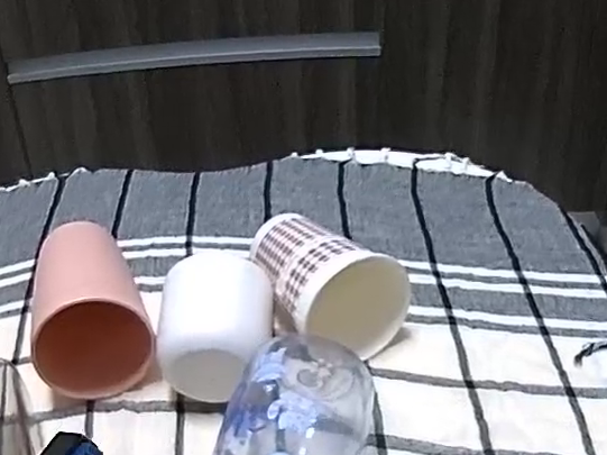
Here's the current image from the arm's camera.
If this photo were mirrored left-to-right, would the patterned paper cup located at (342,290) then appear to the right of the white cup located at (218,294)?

no

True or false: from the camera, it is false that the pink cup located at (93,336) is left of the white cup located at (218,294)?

false

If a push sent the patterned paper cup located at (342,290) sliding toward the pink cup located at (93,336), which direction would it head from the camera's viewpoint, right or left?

left

